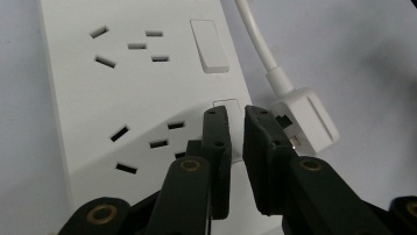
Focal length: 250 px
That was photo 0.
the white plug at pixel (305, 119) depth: 13 centimeters.
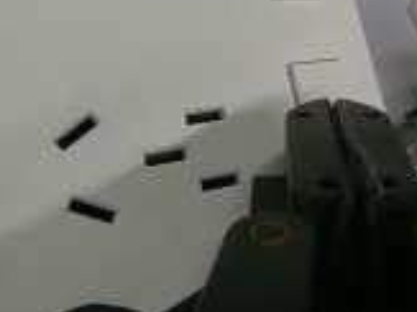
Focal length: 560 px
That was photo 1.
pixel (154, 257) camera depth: 10 centimeters.
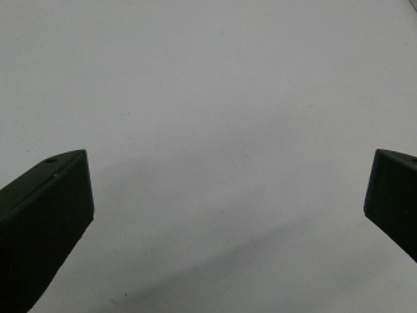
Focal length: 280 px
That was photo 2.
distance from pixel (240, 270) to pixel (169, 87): 11 centimeters.
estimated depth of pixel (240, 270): 12 centimeters.
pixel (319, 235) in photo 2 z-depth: 13 centimeters.
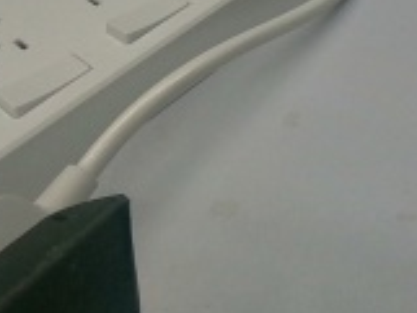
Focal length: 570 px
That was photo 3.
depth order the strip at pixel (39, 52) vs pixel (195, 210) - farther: The strip at pixel (39, 52).
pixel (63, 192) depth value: 17 centimeters.
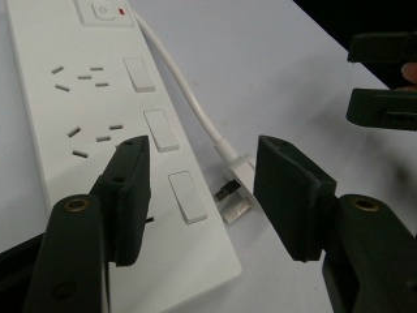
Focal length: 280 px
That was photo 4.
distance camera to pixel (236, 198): 20 centimeters.
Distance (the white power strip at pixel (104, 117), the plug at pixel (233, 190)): 9 centimeters.
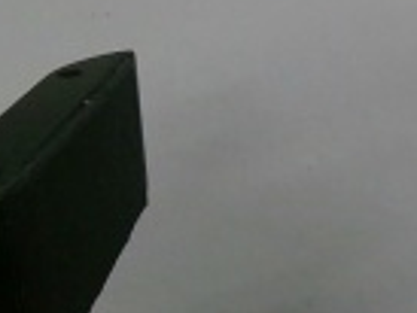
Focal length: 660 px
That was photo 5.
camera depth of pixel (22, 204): 7 centimeters.
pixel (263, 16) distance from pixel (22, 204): 11 centimeters.
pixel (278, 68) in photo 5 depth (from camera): 16 centimeters.
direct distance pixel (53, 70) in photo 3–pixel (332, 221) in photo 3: 11 centimeters.
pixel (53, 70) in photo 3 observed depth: 21 centimeters.
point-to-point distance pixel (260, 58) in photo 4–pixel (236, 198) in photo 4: 17 centimeters.
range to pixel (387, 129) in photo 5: 15 centimeters.
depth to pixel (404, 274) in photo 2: 13 centimeters.
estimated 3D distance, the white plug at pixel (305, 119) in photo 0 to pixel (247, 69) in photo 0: 6 centimeters.
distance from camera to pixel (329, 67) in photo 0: 20 centimeters.
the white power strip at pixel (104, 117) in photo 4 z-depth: 16 centimeters.
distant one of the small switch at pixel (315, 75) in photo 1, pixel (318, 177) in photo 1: The small switch at pixel (315, 75) in photo 1.
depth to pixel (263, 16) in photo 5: 17 centimeters.
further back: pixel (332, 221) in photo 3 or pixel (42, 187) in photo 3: Pixel (42, 187) in photo 3.
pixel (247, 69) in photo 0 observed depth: 17 centimeters.
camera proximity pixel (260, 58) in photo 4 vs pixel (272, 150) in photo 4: Pixel (272, 150) in photo 4.
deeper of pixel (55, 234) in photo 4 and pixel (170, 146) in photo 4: Pixel (170, 146) in photo 4.
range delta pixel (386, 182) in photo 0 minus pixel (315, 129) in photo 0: 6 centimeters.
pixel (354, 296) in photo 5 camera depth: 14 centimeters.
